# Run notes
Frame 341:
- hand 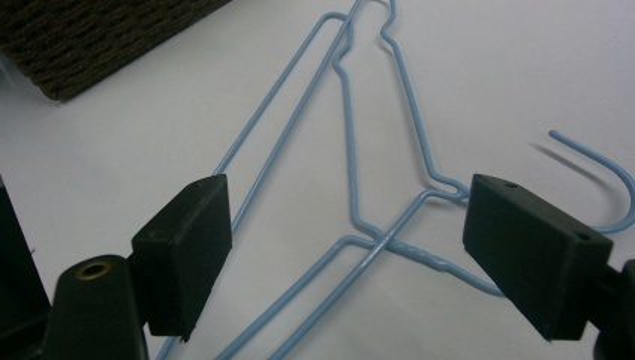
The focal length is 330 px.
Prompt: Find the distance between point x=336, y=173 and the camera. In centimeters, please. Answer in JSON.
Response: {"value_cm": 21.0}

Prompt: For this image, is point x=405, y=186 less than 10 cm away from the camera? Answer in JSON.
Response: {"value": false}

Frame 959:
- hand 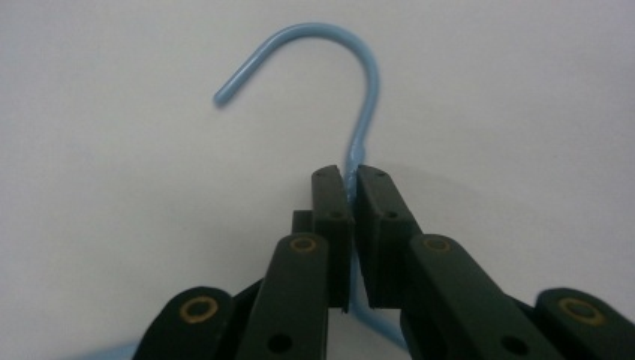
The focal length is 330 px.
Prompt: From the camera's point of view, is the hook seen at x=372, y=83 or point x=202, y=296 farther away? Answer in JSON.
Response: {"value": "hook seen at x=372, y=83"}

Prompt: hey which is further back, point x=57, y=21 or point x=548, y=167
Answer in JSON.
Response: {"value": "point x=57, y=21"}

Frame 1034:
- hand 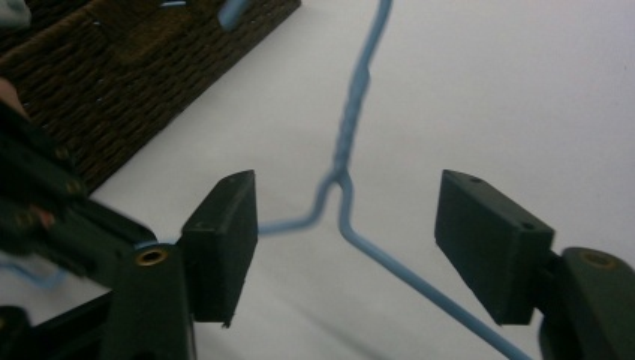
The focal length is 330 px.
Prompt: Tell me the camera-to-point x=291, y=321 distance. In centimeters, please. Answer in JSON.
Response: {"value_cm": 19.1}

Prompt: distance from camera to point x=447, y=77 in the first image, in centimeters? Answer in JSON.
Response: {"value_cm": 24.1}

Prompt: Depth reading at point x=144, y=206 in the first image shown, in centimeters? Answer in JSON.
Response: {"value_cm": 21.8}

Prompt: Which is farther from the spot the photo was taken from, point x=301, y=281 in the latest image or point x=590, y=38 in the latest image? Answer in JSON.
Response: {"value": "point x=590, y=38 in the latest image"}

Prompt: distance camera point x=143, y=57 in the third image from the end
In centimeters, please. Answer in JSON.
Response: {"value_cm": 30.9}

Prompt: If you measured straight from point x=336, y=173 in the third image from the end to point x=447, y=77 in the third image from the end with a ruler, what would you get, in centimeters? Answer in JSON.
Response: {"value_cm": 11.5}

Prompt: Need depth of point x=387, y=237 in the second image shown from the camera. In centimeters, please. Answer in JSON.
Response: {"value_cm": 7.5}

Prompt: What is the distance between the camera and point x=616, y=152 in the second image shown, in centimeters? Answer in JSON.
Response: {"value_cm": 10.8}

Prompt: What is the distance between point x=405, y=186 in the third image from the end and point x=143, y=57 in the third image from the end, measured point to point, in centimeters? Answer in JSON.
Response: {"value_cm": 27.5}

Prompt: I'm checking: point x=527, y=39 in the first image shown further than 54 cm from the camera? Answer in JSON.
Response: {"value": false}

